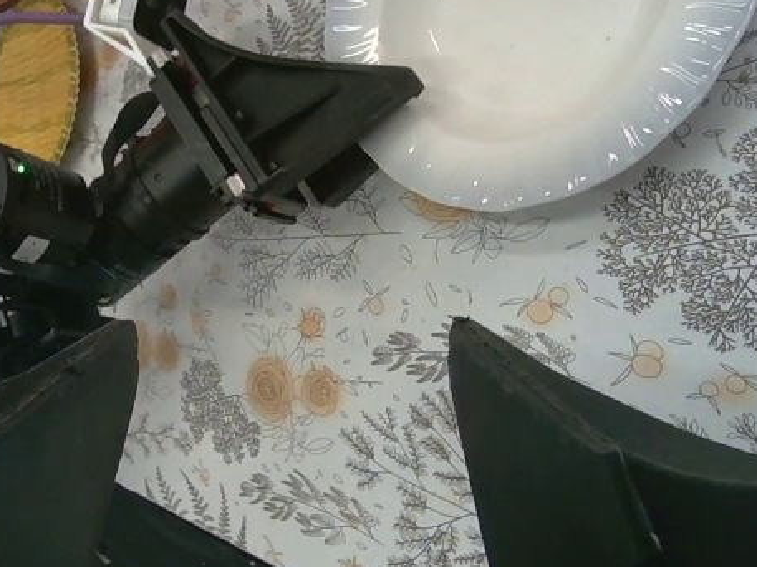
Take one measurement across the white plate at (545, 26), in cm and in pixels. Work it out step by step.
True span ≈ 17.5 cm
Edges: (327, 26), (746, 26)
Span in the image = 746 − 327 = 419 px
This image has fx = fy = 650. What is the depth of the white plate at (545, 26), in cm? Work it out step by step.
Distance = focal length × true span ÷ span in the image = 650 × 17.5 ÷ 419 = 27.1 cm
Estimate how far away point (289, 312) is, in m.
0.391
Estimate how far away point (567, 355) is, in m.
0.278
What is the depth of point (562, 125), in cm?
25.4
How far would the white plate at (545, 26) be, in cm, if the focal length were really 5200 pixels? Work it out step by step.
Distance = focal length × true span ÷ span in the image = 5200 × 17.5 ÷ 419 = 217.2 cm
